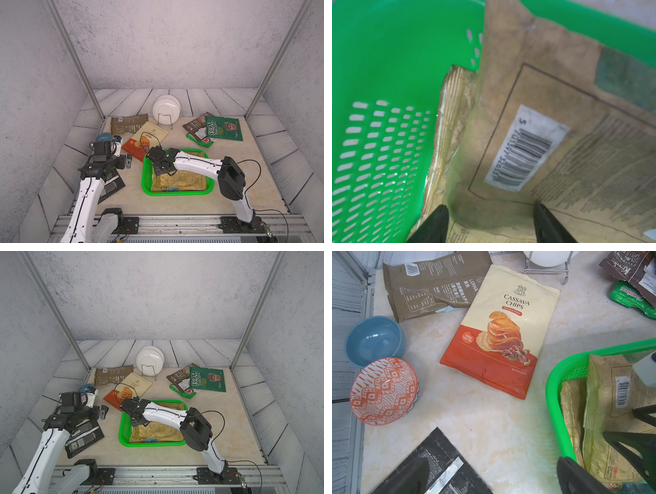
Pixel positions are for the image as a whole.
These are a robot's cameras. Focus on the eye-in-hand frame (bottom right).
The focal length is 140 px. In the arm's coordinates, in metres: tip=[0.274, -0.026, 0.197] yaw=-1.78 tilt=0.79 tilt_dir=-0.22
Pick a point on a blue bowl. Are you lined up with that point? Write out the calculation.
Blue bowl: pixel (375, 341)
Where the gripper would land if it went straight down: (487, 441)
Offset right in the image ≈ -0.252 m
Offset up in the image ≈ 0.198 m
Image right, in the arm's axes = (cos(yaw), sin(yaw)) = (cos(-1.78), sin(-1.78)) = (-0.208, -0.978)
Image up, in the arm's axes = (-sin(yaw), cos(yaw)) = (0.978, -0.208)
Move = offset right × image right + offset up × image up = -0.252 × (-0.208, -0.978) + 0.198 × (0.978, -0.208) = (0.246, 0.205) m
Target = tip + move = (0.274, -0.026) + (0.246, 0.205) = (0.520, 0.179) m
Length of the move = √(0.246² + 0.205²) = 0.320 m
Lined up (within 0.02 m)? 0.320 ≥ 0.02, so no
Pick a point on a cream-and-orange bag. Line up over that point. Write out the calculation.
Cream-and-orange bag: pixel (500, 332)
Where the gripper would land if it went straight down: (487, 441)
Offset right in the image ≈ 0.030 m
Offset up in the image ≈ 0.214 m
Image right, in the arm's axes = (cos(yaw), sin(yaw)) = (cos(-1.78), sin(-1.78)) = (-0.208, -0.978)
Image up, in the arm's axes = (-sin(yaw), cos(yaw)) = (0.978, -0.208)
Move = offset right × image right + offset up × image up = 0.030 × (-0.208, -0.978) + 0.214 × (0.978, -0.208) = (0.203, -0.074) m
Target = tip + move = (0.274, -0.026) + (0.203, -0.074) = (0.477, -0.100) m
Length of the move = √(0.203² + (-0.074)²) = 0.216 m
Lined up before the move (within 0.02 m)? 0.216 ≥ 0.02, so no
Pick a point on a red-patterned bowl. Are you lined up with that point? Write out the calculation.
Red-patterned bowl: pixel (384, 390)
Where the gripper would land if it went straight down: (487, 441)
Offset right in the image ≈ -0.202 m
Offset up in the image ≈ 0.088 m
Image right, in the arm's axes = (cos(yaw), sin(yaw)) = (cos(-1.78), sin(-1.78)) = (-0.208, -0.978)
Image up, in the arm's axes = (-sin(yaw), cos(yaw)) = (0.978, -0.208)
Move = offset right × image right + offset up × image up = -0.202 × (-0.208, -0.978) + 0.088 × (0.978, -0.208) = (0.128, 0.179) m
Target = tip + move = (0.274, -0.026) + (0.128, 0.179) = (0.402, 0.153) m
Length of the move = √(0.128² + 0.179²) = 0.220 m
Lined up (within 0.02 m)? 0.220 ≥ 0.02, so no
